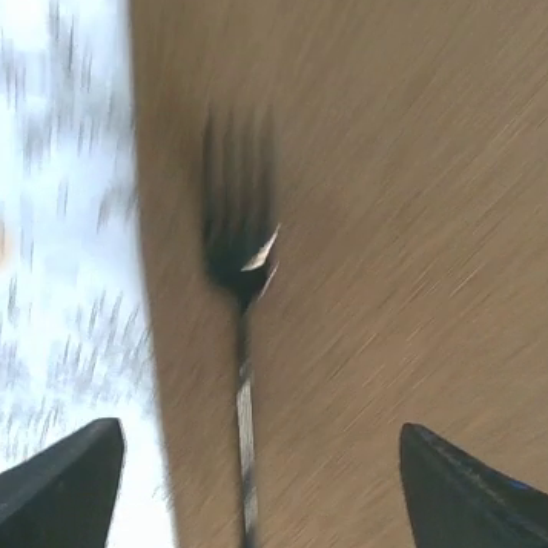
Query: Advance the TCP 40 mm along its approach direction: would it remain short of the fork @ (240, 266)?
Result: Yes
Query: What lateral correction lines the TCP up with the fork @ (240, 266)? In mm, please.
Result: Left by 7 mm
